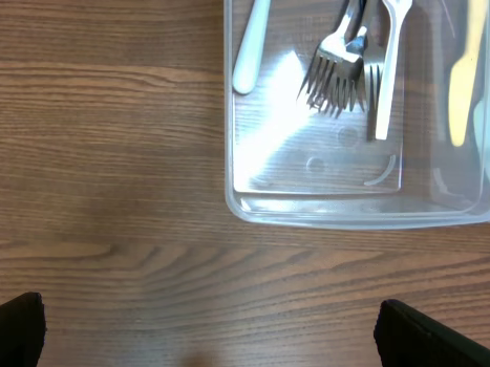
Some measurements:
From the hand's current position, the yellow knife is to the right.
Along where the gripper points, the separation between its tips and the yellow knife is 256 millimetres.
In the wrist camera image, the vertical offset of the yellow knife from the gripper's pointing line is 33 millimetres up.
